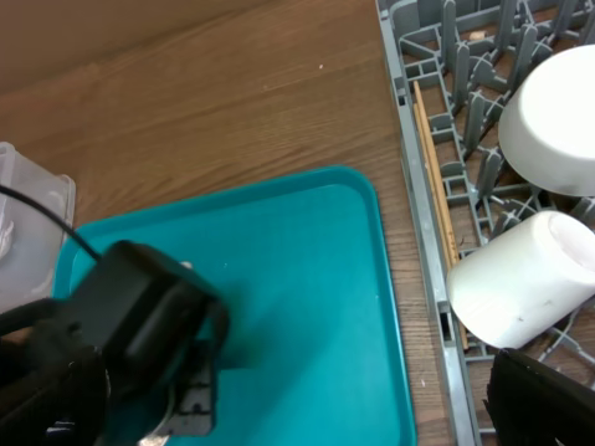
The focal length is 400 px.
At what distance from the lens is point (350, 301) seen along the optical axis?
0.39 meters

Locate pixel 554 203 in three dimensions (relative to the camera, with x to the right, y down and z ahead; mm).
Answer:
(223, -17, 347)

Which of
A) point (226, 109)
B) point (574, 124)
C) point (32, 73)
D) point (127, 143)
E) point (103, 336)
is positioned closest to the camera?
point (103, 336)

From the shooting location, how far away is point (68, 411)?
81 millimetres

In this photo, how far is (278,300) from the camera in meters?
0.41

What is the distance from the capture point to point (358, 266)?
1.300ft

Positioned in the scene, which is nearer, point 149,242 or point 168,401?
point 168,401

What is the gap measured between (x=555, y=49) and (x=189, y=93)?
17.25 inches

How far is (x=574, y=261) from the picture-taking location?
238mm

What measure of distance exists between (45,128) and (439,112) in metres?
0.59

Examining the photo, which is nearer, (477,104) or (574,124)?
(574,124)

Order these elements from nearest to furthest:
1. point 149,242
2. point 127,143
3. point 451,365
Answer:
1. point 451,365
2. point 149,242
3. point 127,143

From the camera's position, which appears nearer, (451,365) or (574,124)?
(451,365)

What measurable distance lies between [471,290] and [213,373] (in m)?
0.20

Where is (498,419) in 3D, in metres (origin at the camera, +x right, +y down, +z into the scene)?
(0.046, 0.045, 0.091)

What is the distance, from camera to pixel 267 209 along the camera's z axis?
45.2cm

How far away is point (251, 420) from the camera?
380 mm

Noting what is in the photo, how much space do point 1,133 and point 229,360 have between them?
0.58 meters

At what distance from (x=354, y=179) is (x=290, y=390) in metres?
0.22

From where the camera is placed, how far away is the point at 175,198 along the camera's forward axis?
50.4 centimetres

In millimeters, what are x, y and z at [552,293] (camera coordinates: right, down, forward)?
(157, 44, 246)

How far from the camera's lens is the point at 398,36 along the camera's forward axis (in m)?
0.44

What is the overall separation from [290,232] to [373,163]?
11.6 cm
